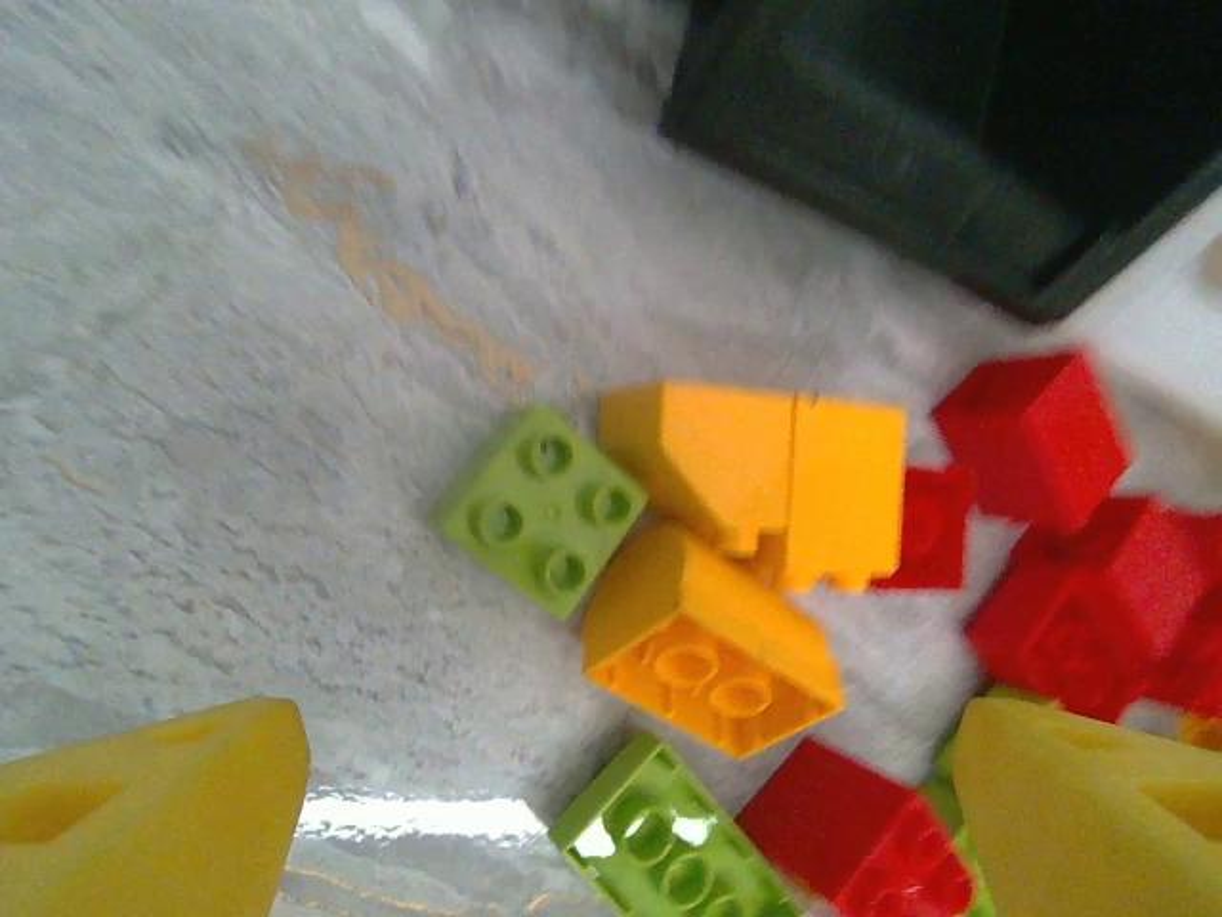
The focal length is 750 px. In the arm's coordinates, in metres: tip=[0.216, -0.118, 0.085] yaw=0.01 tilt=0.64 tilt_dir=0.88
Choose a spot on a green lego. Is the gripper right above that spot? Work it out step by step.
Green lego: pixel (545, 505)
Going straight down, the gripper lands at: (478, 632)
Gap right in the image ~ 0.008 m
Gap up in the image ~ 0.028 m
Image right, in the arm's axes = (cos(yaw), sin(yaw)) = (cos(0.01), sin(0.01)) = (1.000, 0.010)
Image up, in the arm's axes = (-sin(yaw), cos(yaw)) = (-0.010, 1.000)
Move = gap right * image right + gap up * image up = 0.008 * (1.000, 0.010) + 0.028 * (-0.010, 1.000) = (0.008, 0.028) m
New position = tip + move = (0.216, -0.118) + (0.008, 0.028) = (0.224, -0.090) m
Length of the move = sqrt(0.008**2 + 0.028**2) = 0.029 m
Lined up (within 0.02 m)? 0.029 >= 0.02, so no
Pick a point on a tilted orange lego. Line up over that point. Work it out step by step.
Tilted orange lego: pixel (711, 646)
Going straight down, the gripper lands at: (478, 632)
Gap right in the image ~ 0.041 m
Gap up in the image ~ -0.001 m
Image right, in the arm's axes = (cos(yaw), sin(yaw)) = (cos(0.01), sin(0.01)) = (1.000, 0.010)
Image up, in the arm's axes = (-sin(yaw), cos(yaw)) = (-0.010, 1.000)
Move = gap right * image right + gap up * image up = 0.041 * (1.000, 0.010) + (-0.001) * (-0.010, 1.000) = (0.041, -0.001) m
New position = tip + move = (0.216, -0.118) + (0.041, -0.001) = (0.257, -0.119) m
Length of the move = sqrt(0.041**2 + (-0.001)**2) = 0.041 m
Lined up to begin with (within 0.02 m)? 0.041 >= 0.02, so no
